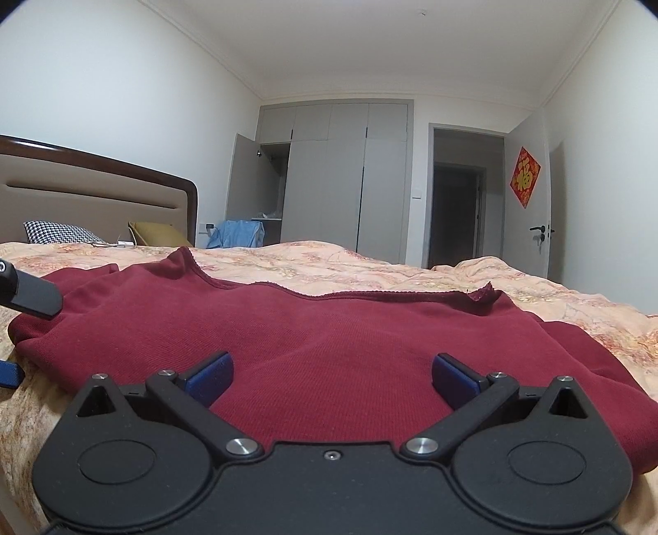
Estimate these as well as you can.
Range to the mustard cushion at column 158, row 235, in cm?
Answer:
160.1 cm.
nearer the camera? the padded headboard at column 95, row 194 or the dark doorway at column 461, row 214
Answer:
The padded headboard.
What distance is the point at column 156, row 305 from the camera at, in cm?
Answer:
19.2 cm.
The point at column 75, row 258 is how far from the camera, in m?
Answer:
0.479 m.
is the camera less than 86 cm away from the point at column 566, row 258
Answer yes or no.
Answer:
No.
